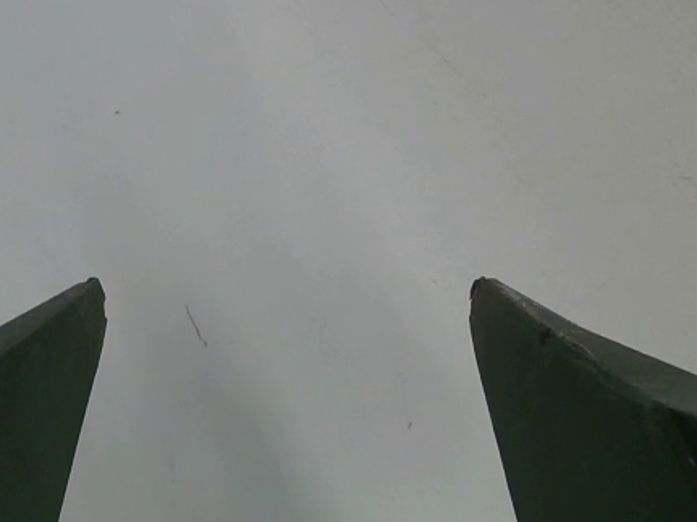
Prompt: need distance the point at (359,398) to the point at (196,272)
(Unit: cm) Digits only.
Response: 11.3

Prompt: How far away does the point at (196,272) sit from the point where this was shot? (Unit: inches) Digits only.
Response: 13.8

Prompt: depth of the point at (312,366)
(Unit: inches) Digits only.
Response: 13.1

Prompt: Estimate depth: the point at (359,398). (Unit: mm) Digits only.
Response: 328

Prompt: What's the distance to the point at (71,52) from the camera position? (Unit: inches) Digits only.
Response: 15.5

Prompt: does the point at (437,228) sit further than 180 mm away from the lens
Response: Yes.

